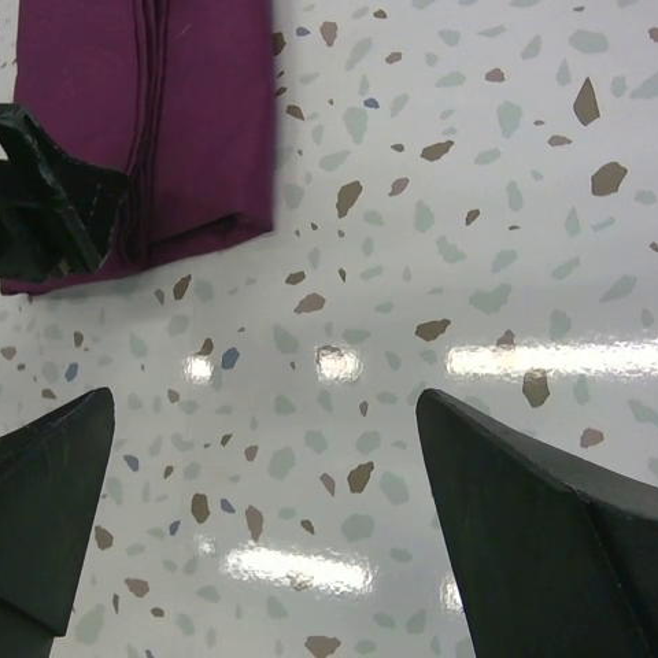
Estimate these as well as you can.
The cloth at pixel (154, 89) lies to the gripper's left.
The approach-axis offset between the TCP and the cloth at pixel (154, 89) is twelve inches.
